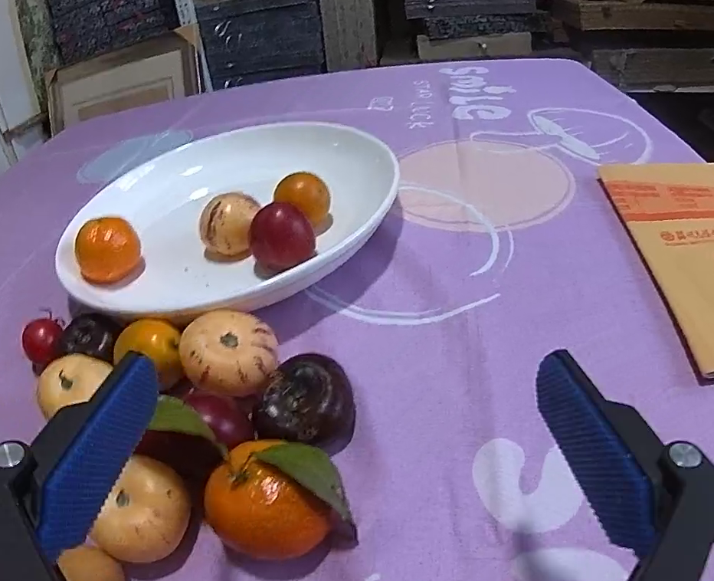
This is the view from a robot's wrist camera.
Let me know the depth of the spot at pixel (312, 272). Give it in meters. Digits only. 0.246
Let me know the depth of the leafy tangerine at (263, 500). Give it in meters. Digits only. 0.143
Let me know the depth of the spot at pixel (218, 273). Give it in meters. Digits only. 0.290
